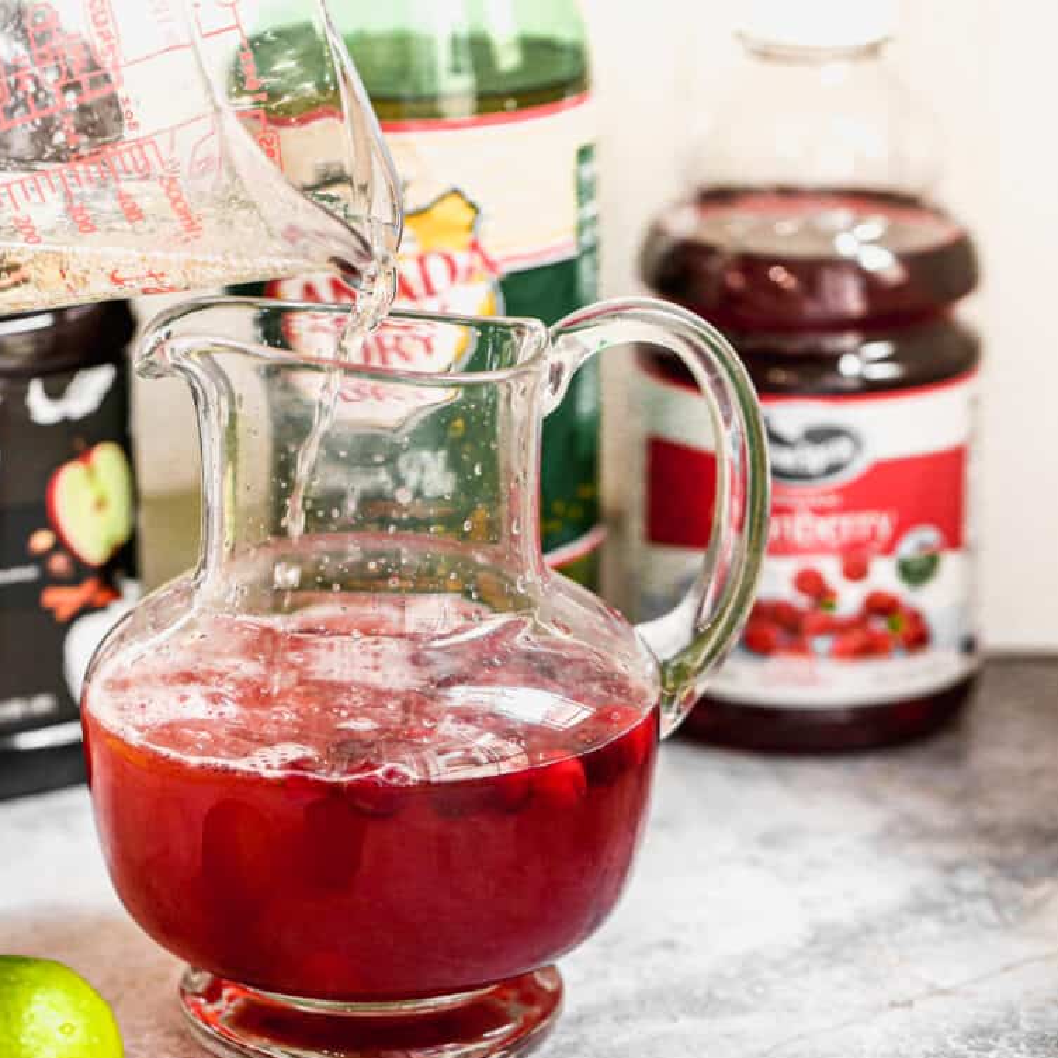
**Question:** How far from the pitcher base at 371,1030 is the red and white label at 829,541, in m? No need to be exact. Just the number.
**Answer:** 0.28

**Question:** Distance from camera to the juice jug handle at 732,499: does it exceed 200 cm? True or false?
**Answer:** False

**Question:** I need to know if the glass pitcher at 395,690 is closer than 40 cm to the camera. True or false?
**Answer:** False

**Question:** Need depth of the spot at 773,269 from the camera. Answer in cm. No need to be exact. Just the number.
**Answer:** 113

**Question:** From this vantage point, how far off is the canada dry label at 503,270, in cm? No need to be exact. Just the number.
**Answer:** 111

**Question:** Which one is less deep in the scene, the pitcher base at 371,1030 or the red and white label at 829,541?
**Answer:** pitcher base

